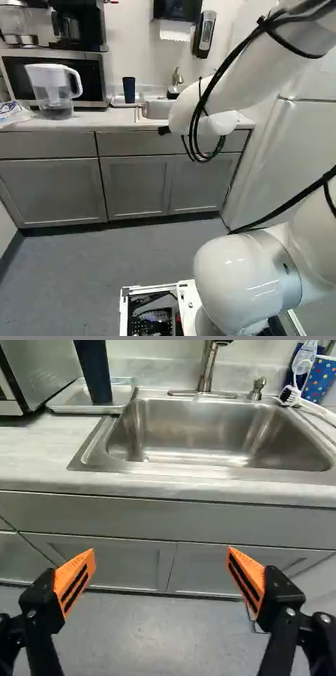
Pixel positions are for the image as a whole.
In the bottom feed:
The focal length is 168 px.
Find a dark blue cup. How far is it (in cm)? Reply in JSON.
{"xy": [94, 371], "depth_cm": 47.6}
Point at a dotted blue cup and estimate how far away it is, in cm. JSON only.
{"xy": [322, 377], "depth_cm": 49.8}
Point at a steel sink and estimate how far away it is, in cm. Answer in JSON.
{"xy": [223, 435], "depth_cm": 67.4}
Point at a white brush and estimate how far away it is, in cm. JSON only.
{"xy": [332, 416], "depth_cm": 48.7}
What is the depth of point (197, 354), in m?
0.62
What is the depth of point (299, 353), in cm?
54.0
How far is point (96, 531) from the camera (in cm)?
43.1
